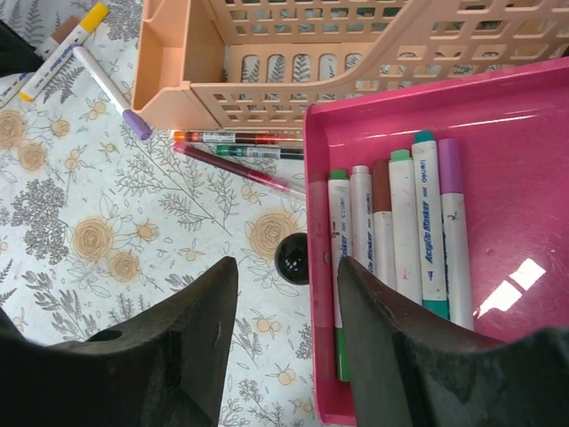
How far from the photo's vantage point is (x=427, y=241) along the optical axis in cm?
20.3

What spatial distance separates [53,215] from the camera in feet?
1.202

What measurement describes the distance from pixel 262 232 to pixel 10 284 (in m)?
0.247

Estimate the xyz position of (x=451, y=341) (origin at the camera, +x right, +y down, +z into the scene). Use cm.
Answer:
(3.0, 2.3, 6.8)

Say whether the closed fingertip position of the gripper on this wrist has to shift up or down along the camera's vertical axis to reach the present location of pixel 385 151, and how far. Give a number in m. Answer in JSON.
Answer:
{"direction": "up", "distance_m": 0.056}

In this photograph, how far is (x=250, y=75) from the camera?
359 millimetres

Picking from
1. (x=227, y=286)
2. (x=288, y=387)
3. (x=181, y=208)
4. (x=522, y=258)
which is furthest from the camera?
(x=181, y=208)

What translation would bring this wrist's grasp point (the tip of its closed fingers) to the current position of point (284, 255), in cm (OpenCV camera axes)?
(-0.1, 0.4, 7.0)

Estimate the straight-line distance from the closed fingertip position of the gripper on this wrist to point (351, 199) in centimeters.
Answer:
9.0

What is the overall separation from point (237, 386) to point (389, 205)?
8.40 inches

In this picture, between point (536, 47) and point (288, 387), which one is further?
point (288, 387)

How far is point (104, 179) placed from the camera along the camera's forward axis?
14.37 inches

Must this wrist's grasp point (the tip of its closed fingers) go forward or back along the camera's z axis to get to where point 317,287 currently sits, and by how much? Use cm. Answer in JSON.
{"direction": "forward", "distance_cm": 5.2}

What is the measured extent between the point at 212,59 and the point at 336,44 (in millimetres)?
113

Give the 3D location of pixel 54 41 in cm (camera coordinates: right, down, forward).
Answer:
(-23.0, -17.2, 38.6)

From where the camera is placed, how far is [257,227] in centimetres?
34.2

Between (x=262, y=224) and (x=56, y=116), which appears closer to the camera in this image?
(x=262, y=224)

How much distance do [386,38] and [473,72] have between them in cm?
6.6

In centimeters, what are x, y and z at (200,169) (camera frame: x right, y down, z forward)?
(-7.7, -4.0, 35.4)

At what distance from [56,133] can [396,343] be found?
0.406 m

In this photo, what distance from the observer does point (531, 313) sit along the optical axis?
0.624ft

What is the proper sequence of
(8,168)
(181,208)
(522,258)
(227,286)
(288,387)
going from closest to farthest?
(227,286) → (522,258) → (288,387) → (181,208) → (8,168)

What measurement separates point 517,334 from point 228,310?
15.4 centimetres

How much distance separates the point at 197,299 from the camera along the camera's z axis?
98mm

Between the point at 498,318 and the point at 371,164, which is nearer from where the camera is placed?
the point at 498,318

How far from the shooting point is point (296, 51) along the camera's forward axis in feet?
1.155

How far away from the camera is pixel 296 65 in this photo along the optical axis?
13.94 inches
